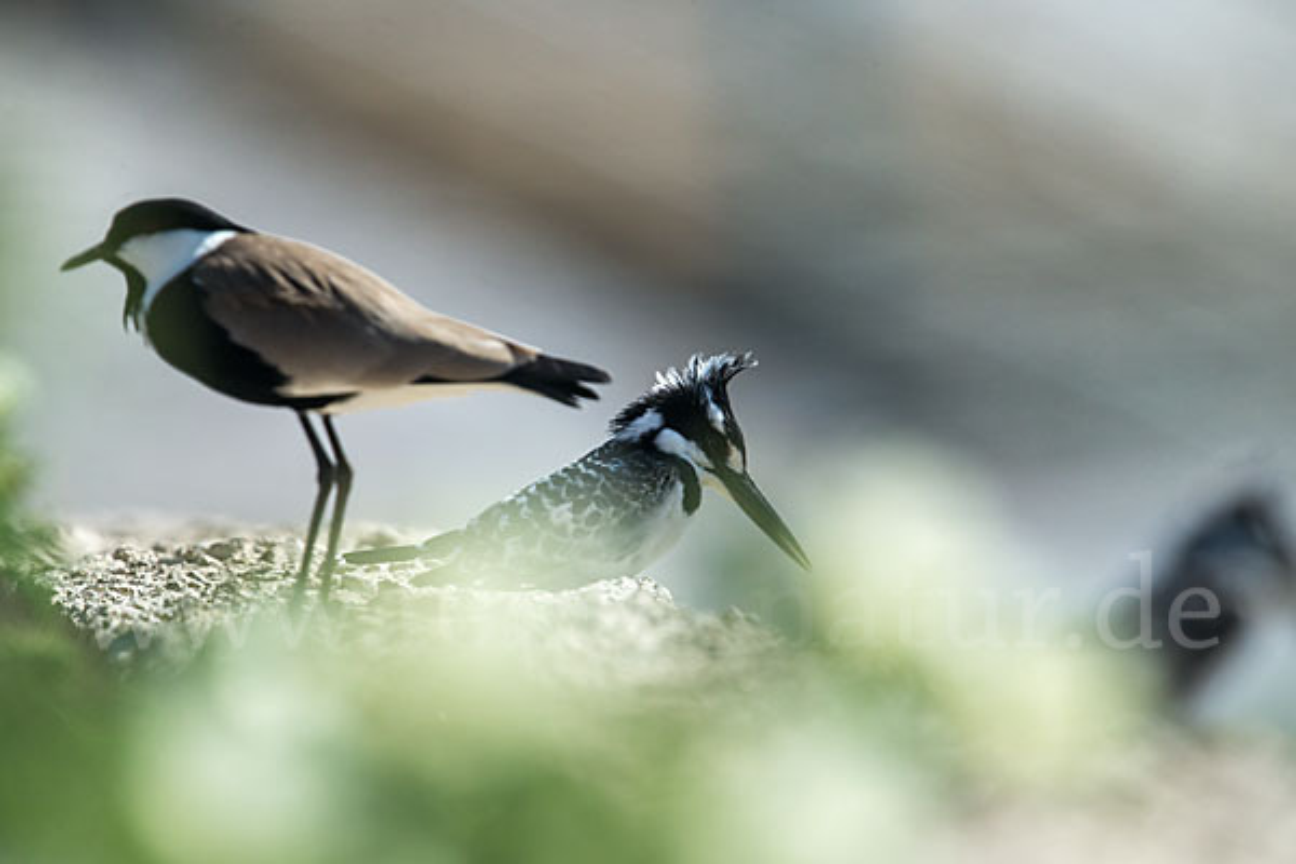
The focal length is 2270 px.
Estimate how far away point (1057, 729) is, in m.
0.81
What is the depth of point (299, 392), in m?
1.04
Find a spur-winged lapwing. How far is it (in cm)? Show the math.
Position in the image: (301, 333)
Edges: (85, 251), (595, 398)
Size in pixels = sqrt((595 - 85)**2 + (398 - 251)**2) = 531 px
True size ~ 24.5 cm
Distance = focal length * true size / size in pixels = 2270 * 24.5 / 531 = 104.7 cm
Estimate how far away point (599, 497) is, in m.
1.07
